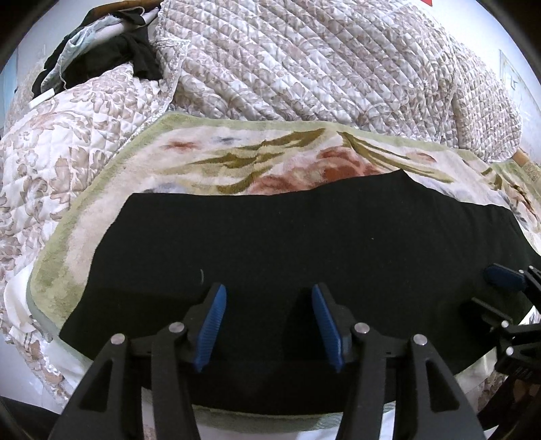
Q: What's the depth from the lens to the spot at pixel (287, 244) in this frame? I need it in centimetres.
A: 14.9 centimeters
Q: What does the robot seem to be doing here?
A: It seems to be handling or folding a piece of fabric laid out in front of it.
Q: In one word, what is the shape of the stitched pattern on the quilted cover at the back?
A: Diamond
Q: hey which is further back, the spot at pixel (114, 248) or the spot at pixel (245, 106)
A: the spot at pixel (245, 106)
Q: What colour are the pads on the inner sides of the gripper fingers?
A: The pads on the gripper fingers are blue.
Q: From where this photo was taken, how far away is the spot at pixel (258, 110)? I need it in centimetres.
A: 42.3 centimeters
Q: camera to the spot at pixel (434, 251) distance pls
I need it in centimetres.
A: 14.4 centimeters
